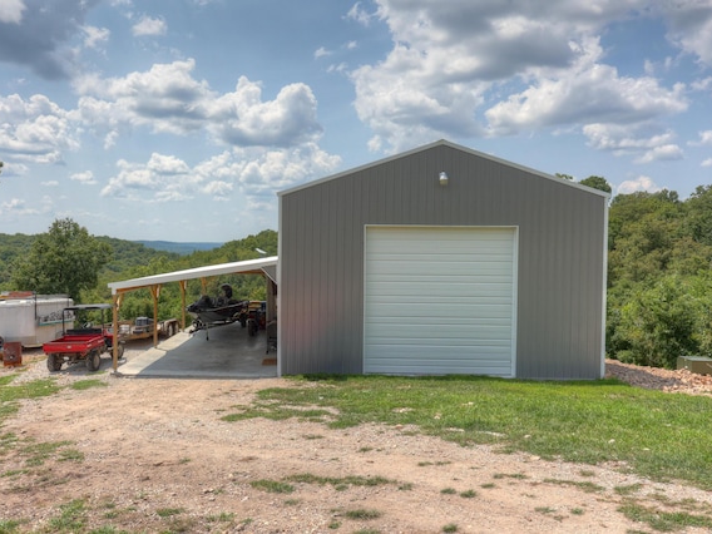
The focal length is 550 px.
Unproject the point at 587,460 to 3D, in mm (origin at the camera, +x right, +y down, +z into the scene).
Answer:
(2266, 1898, 5371)

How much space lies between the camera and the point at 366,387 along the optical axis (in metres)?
9.25

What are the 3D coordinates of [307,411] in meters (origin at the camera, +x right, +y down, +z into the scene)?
(-0.66, 1.99, 7.57)

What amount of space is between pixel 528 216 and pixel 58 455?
8.38m

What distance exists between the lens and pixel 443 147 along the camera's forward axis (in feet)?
33.8

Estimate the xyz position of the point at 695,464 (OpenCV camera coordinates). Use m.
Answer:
(3.25, 1.89, 5.24)

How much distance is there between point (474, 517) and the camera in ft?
13.3

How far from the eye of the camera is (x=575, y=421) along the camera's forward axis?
6.83 metres

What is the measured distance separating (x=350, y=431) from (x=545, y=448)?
220 cm

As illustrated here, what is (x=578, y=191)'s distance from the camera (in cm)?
1035

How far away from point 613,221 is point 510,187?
41.2 m

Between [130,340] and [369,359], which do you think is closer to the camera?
[369,359]

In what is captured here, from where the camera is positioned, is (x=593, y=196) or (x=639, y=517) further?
(x=593, y=196)

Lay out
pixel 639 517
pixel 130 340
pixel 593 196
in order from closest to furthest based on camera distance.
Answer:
pixel 639 517, pixel 593 196, pixel 130 340

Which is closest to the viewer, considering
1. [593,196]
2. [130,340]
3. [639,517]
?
[639,517]

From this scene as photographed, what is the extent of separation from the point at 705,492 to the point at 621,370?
26.6 ft

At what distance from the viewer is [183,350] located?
13.4 meters

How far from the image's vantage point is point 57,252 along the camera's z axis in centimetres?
2696

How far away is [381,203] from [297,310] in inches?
102

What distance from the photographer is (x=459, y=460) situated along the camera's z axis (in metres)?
5.38

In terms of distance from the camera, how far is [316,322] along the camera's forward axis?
34.3 feet

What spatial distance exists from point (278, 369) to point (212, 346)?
13.5 ft

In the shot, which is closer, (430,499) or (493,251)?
(430,499)
